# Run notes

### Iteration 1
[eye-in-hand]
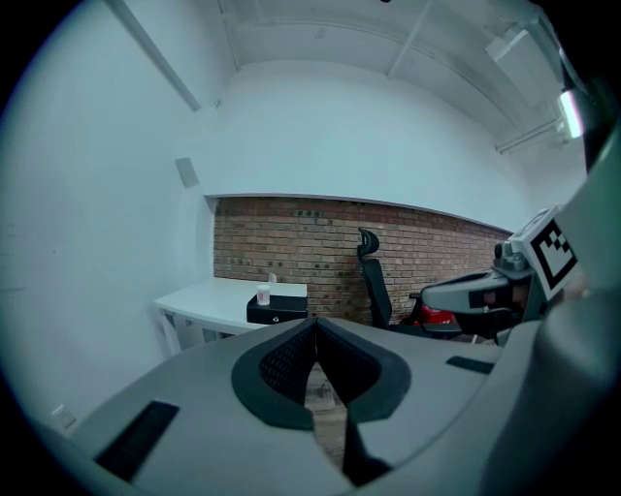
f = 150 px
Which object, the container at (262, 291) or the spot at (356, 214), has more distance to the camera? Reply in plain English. Between the container at (262, 291) and the spot at (356, 214), the object deeper in the scene is the spot at (356, 214).
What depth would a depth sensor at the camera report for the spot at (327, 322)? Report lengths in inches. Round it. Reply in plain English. From the lens, the spot at (327, 322) is about 4 in away.

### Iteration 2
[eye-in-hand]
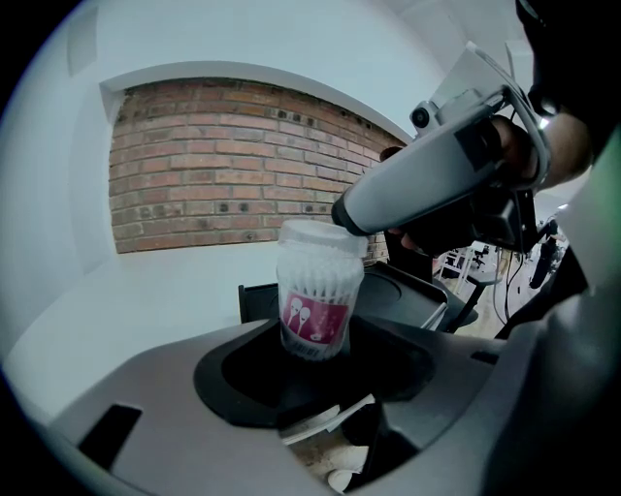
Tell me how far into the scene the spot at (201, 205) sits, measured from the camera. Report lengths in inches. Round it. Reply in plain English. The camera sees the spot at (201, 205) at a depth of 18 in.
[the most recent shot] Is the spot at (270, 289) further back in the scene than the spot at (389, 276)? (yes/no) no
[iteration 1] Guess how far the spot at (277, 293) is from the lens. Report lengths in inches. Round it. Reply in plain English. In camera coordinates, the spot at (277, 293) has a depth of 35 in.
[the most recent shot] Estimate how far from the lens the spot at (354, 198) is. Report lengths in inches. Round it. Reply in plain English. The distance between the lens and the spot at (354, 198) is 2 in.
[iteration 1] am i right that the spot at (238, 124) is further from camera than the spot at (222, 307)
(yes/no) yes
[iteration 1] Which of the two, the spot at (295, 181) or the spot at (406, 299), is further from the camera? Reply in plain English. Comparing how far the spot at (295, 181) and the spot at (406, 299) are from the camera, the farther is the spot at (406, 299).
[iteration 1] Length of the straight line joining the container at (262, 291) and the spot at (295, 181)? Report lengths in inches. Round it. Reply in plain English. Going straight from the container at (262, 291) to the spot at (295, 181) covers 30 in.
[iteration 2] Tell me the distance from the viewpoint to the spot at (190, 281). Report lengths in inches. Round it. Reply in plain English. The distance from the camera to the spot at (190, 281) is 11 in.
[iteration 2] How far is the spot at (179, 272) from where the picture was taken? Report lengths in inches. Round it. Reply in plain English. The z-distance from the camera to the spot at (179, 272) is 12 in.
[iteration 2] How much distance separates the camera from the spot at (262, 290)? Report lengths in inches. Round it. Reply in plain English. The spot at (262, 290) is at a depth of 7 in.
